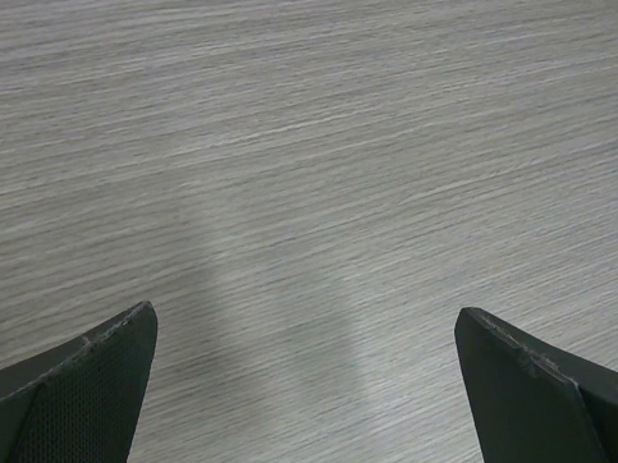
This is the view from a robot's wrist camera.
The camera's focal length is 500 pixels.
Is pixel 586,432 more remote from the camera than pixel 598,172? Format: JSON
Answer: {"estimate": false}
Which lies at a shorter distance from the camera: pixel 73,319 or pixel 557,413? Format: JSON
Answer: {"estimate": "pixel 557,413"}
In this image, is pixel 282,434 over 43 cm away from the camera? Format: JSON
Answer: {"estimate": false}
